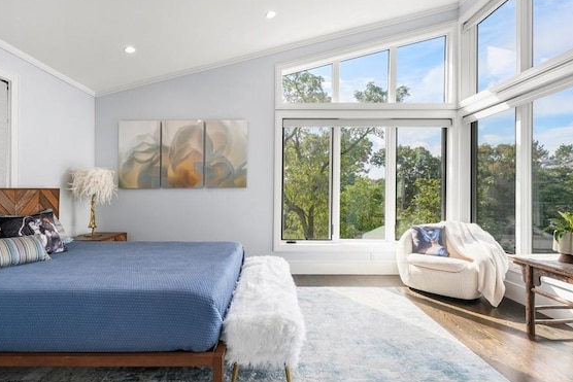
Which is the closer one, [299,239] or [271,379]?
[271,379]

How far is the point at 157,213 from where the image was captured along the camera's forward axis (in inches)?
177

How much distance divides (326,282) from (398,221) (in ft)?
4.48

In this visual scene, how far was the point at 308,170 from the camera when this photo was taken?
15.2 ft

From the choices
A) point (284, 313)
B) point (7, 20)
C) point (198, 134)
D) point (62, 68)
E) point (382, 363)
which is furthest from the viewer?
point (198, 134)

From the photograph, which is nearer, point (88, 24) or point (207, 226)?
point (88, 24)

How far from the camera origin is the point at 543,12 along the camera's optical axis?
3.28m

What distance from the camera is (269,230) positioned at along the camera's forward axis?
14.8ft

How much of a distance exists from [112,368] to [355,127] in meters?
3.79

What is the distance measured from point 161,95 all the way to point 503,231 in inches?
179

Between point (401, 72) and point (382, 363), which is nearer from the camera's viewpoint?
point (382, 363)

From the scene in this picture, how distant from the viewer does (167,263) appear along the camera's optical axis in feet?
7.86

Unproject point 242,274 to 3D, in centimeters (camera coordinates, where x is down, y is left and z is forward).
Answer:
(65, 34, 260)

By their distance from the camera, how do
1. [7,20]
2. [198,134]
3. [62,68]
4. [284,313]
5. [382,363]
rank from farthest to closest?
[198,134]
[62,68]
[7,20]
[382,363]
[284,313]

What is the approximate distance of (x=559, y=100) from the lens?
308 cm

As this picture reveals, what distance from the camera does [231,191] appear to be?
4.50 m

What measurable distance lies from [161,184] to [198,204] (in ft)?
1.82

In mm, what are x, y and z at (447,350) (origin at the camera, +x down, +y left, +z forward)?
(1132, -1141, 2370)

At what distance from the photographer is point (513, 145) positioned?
11.9 feet

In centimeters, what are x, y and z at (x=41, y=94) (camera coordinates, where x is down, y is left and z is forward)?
(-102, 258, 353)

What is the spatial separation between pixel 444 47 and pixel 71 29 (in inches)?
176

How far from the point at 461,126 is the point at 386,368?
349cm

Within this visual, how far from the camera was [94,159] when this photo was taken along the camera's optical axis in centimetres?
451
